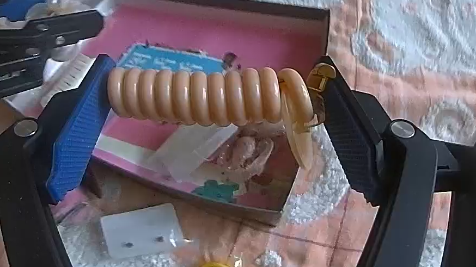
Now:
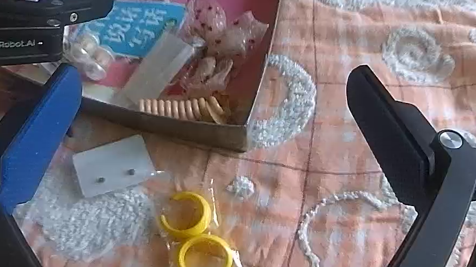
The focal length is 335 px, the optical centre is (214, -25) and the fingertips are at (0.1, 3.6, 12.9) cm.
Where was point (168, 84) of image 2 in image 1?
[206, 157]
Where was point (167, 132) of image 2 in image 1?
[197, 200]
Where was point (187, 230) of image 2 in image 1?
out of view
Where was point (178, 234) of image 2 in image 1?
out of view
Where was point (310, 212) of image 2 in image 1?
out of view
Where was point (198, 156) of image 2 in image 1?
[228, 229]
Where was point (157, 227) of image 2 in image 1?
out of view
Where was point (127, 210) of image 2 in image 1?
out of view
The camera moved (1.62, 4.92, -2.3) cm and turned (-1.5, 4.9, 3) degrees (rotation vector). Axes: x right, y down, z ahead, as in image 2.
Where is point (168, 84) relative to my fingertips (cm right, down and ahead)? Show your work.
Same point in image 1: (206, 157)
Lens distortion: too large to triangulate
Estimated depth ≈ 26.3 cm
Right of the camera ≈ -3.7 cm
Down from the camera ≈ 8.9 cm
From the fingertips = (right, down, depth) - fingertips = (-3.7, 8.9, 26.3) - (0.1, 3.6, 12.9) = (-3.8, 5.3, 13.4) cm
Is that point where the fingertips would close? no
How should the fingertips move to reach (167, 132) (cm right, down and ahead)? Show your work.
Same point in image 1: (197, 200)
Lens distortion: too large to triangulate
Estimated depth ≈ 24.1 cm
Right of the camera ≈ -3.7 cm
Down from the camera ≈ 12.3 cm
From the fingertips = (right, down, depth) - fingertips = (-3.7, 12.3, 24.1) - (0.1, 3.6, 12.9) = (-3.8, 8.7, 11.2) cm
Is that point where the fingertips would close? no
